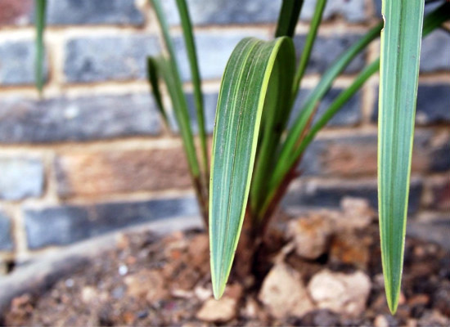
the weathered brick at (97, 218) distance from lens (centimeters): 89
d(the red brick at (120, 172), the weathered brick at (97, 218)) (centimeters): 7
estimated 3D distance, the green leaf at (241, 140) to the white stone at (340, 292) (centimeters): 23
